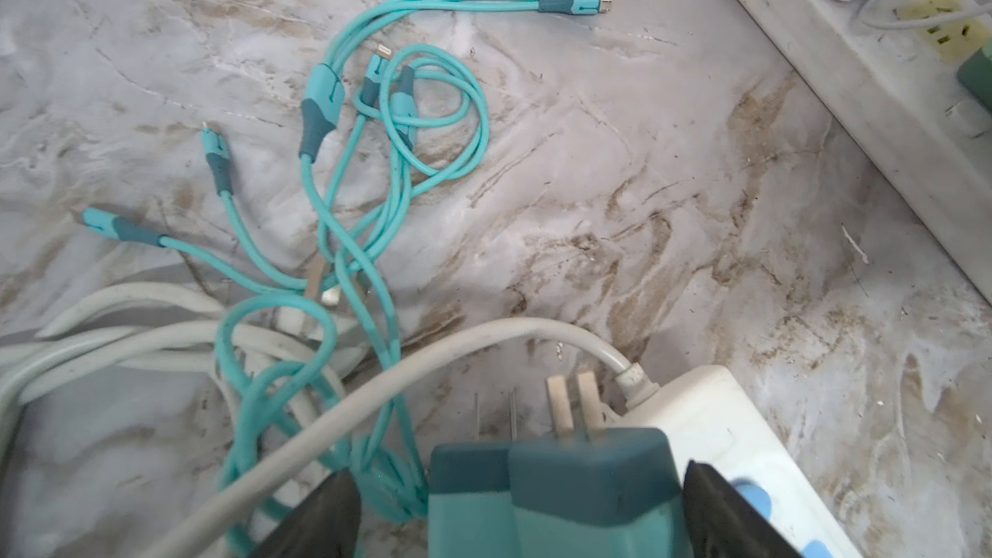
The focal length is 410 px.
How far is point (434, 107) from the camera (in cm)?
20.0
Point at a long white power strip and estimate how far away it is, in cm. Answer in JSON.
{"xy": [913, 95], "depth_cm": 18.1}
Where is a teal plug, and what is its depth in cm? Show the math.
Pixel: (115, 227)
Endpoints: (81, 216), (159, 242)
Apparent size = √((159 − 81)² + (242 − 216)²) = 82 px
Actual size ≈ 3.2 cm
Distance = focal length × actual size / apparent size = 410 × 3.2 / 82 = 16.0 cm
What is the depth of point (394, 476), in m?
0.137
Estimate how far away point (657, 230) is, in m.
0.184
